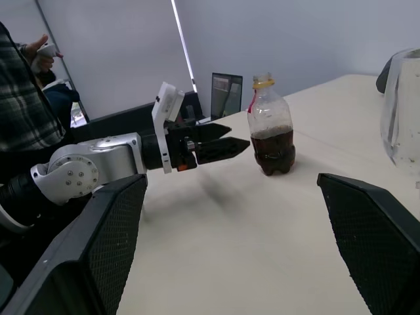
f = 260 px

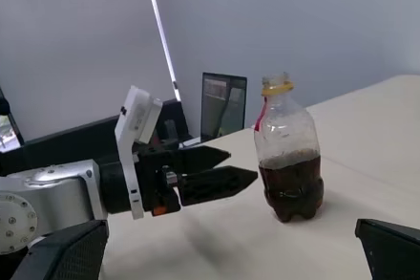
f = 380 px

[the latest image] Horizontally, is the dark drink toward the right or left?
right
